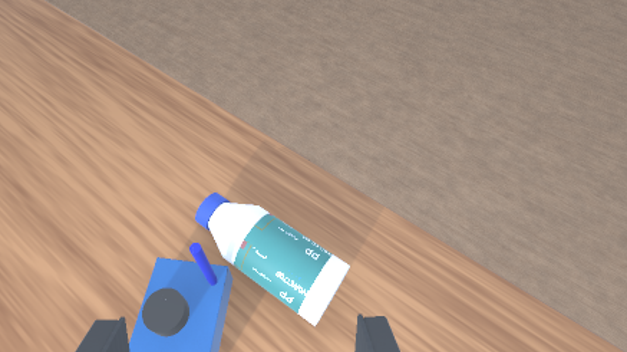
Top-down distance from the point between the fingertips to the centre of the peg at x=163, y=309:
0.074 m
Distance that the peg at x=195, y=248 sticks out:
0.069 m
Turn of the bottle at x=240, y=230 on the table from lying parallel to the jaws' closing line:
36°
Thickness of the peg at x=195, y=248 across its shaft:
0.007 m
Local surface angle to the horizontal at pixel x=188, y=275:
0°
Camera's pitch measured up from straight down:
32°
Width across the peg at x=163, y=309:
0.028 m
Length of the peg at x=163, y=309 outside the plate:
0.016 m
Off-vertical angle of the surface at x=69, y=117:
90°
